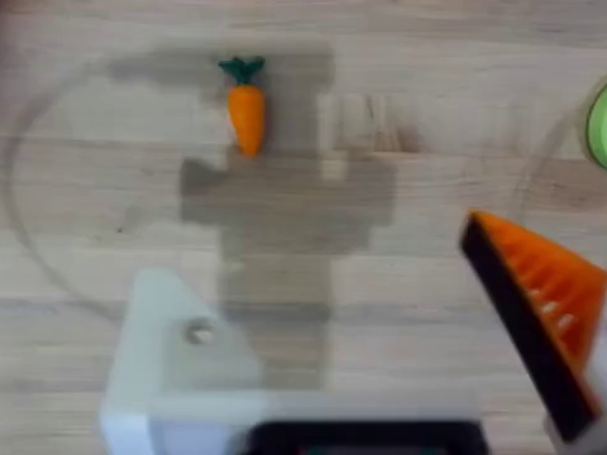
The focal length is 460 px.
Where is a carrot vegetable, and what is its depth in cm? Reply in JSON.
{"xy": [245, 99], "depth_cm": 35.9}
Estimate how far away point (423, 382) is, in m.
0.427
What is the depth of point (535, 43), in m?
0.394
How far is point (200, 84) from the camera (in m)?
0.380
